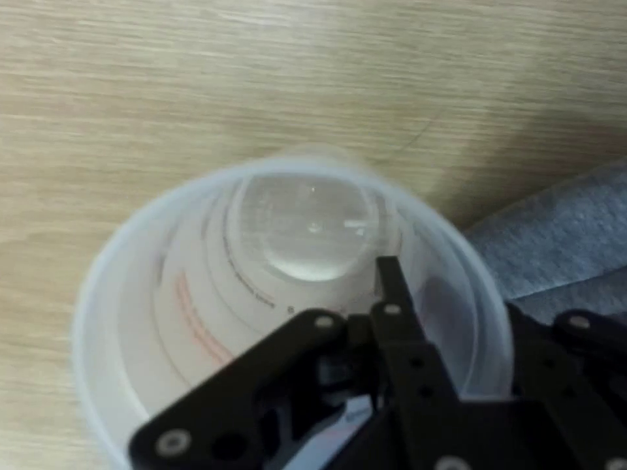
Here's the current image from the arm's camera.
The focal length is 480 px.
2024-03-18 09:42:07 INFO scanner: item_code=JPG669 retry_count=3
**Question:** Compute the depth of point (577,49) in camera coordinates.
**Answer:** 17.9 cm

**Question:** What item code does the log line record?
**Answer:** The log line records the item code JPG669.

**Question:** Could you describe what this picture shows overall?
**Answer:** A translucent plastic cup is seen from above, with a black gripper reaching in at the bottom of the view. Behind them is a pale surface with a wood-grain look. Some grey fabric is visible on the right side.

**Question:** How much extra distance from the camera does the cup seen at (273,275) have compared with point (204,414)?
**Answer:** 11.6 cm

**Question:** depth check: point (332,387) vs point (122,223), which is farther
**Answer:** point (122,223)

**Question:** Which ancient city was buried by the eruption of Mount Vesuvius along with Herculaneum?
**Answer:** Pompeii, in 79 AD

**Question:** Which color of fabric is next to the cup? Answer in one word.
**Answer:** Grey

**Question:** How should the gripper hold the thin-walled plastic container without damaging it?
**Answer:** Grip it gently, since squeezing too hard could bend its thin wall.

